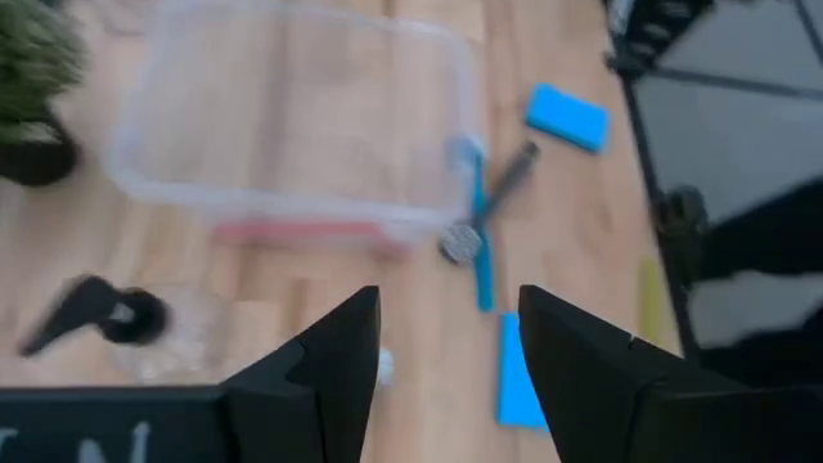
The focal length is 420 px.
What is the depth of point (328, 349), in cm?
7.0
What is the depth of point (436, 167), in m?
0.49
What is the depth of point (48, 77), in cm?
31.2
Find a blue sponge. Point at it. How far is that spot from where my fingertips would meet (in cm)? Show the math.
Where the fingertips would meet: at (453, 308), depth: about 11.0 cm
Blue sponge: at (561, 115), depth: about 52.7 cm
Forward = object depth - fingertip depth = 52.7 - 11.0 = 41.7 cm
Right of the fingertips: about 17.6 cm
Down from the fingertips: about -17.2 cm
Straight-line distance = sqrt(forward^2 + right^2 + down^2) = sqrt(41.7^2 + 17.6^2 + (-17.2)^2) = 48.4 cm
